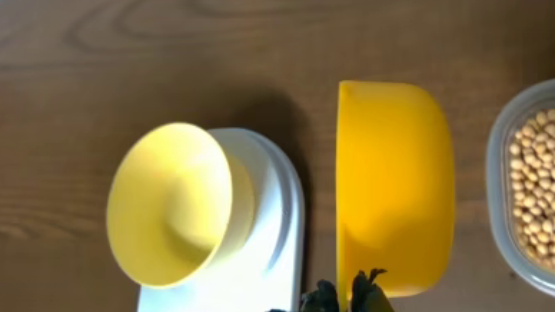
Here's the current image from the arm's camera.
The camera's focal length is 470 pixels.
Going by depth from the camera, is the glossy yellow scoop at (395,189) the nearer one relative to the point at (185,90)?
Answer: yes
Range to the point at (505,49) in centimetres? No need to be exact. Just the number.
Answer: 32
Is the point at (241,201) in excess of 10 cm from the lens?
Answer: yes
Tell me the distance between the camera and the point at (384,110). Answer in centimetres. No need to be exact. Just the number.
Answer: 11
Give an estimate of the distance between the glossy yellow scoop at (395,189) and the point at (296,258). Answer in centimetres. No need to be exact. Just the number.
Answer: 26
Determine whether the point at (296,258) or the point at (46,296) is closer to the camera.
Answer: point at (296,258)
